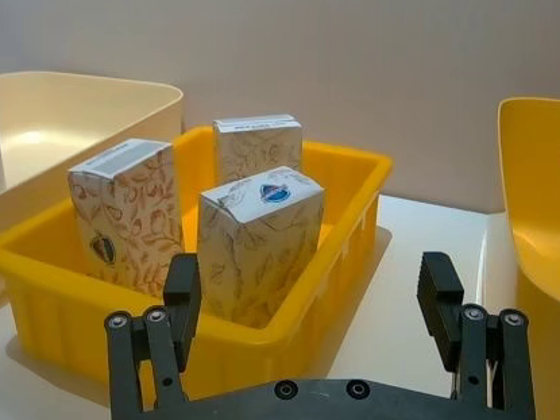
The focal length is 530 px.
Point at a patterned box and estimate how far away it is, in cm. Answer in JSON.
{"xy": [124, 188], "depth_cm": 30.8}
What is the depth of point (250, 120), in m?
0.393
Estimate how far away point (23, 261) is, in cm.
27.5
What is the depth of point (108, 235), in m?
0.314
